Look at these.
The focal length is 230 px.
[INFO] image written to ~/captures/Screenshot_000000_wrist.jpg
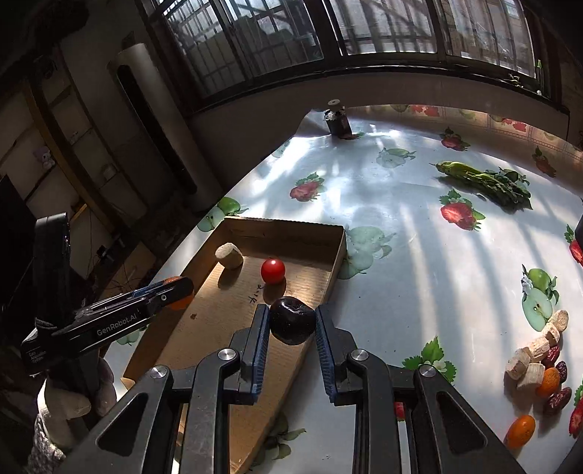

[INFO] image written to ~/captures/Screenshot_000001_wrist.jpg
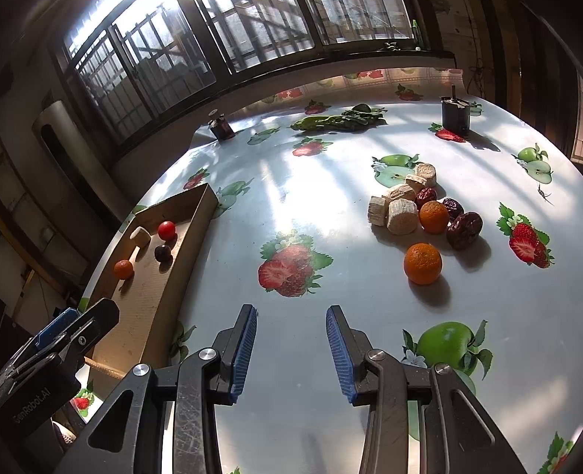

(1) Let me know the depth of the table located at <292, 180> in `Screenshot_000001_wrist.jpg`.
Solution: ~324 mm
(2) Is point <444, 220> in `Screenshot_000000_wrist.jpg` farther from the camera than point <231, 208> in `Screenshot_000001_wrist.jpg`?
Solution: No
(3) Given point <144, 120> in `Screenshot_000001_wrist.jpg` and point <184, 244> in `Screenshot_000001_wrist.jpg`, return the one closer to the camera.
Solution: Point <184, 244> in `Screenshot_000001_wrist.jpg`
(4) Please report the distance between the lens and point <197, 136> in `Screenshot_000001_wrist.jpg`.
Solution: ~657 mm
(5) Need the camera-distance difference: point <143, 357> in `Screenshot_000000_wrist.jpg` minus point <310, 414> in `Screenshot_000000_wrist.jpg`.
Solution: ~67 mm
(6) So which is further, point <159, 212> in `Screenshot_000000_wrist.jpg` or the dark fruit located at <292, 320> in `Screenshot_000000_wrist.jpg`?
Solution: Point <159, 212> in `Screenshot_000000_wrist.jpg`
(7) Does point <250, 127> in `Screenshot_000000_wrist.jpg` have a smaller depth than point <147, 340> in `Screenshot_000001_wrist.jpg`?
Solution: No
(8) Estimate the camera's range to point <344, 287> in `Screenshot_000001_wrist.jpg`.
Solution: ~185 mm
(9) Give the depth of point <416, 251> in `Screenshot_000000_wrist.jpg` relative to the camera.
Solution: ~248 mm
